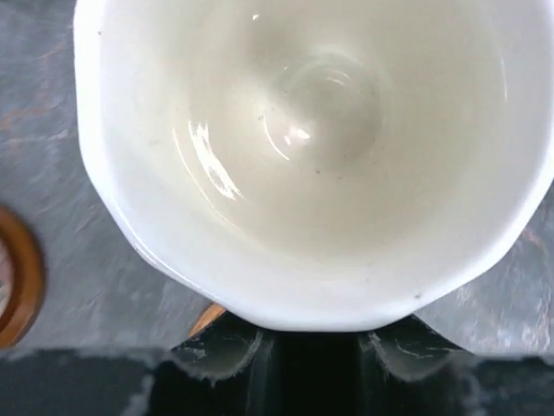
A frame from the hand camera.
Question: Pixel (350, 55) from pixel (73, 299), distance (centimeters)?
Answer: 27.0 centimeters

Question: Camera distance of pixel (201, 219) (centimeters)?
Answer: 9.3 centimeters

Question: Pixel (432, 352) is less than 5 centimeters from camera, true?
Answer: no

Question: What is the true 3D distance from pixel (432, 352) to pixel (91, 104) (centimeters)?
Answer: 7.0 centimeters

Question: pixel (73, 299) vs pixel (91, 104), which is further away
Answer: pixel (73, 299)

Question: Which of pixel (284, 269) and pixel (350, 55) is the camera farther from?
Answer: pixel (350, 55)

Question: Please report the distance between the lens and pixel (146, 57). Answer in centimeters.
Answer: 8.9 centimeters

